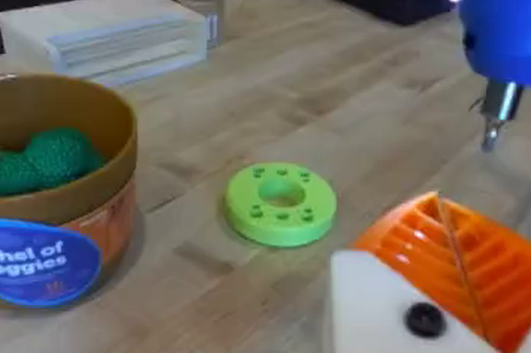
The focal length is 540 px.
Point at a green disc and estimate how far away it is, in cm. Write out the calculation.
Pixel: (281, 199)
Endpoints: (226, 204), (335, 204)
Size in the image = 335 − 226 = 109 px
Real size ≈ 8.5 cm
Depth = focal length × real size / size in the image = 540 × 8.5 / 109 = 42.1 cm
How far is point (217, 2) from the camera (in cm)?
66.6
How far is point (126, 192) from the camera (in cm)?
33.2
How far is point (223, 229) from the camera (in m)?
0.423
